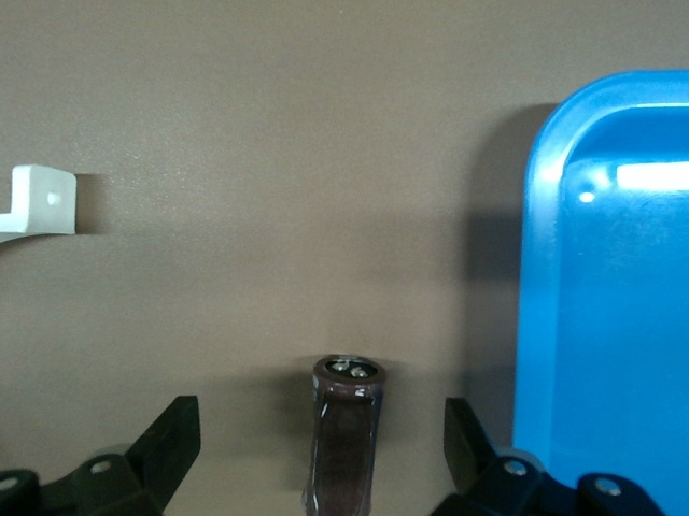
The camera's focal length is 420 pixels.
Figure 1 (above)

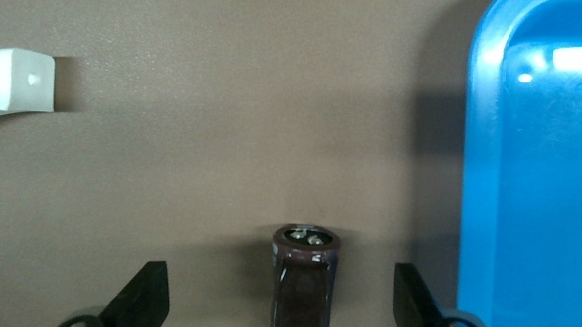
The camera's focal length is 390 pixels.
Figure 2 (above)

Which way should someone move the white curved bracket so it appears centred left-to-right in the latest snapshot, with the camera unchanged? Right.
